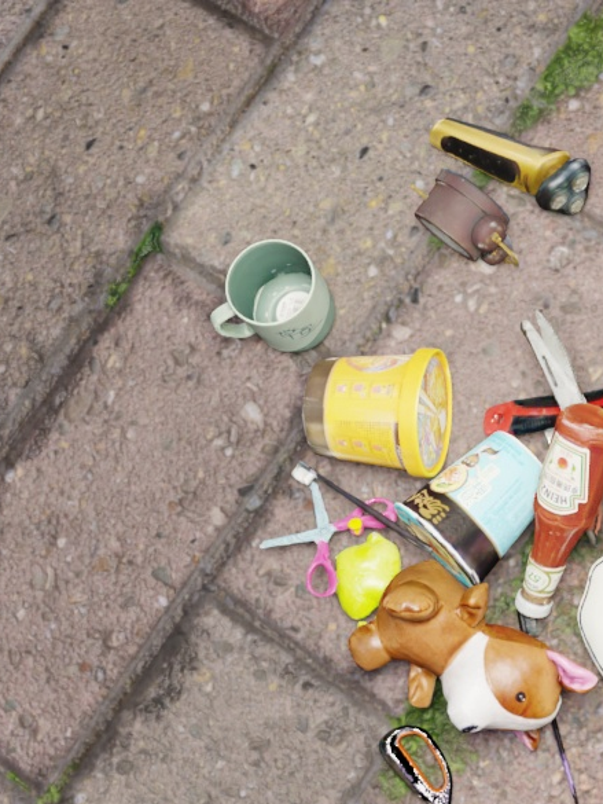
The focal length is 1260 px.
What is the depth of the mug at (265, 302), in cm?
119.7
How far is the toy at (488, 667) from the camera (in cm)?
111.1
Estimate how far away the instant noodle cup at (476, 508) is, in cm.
115.4
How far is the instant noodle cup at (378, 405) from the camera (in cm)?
117.0
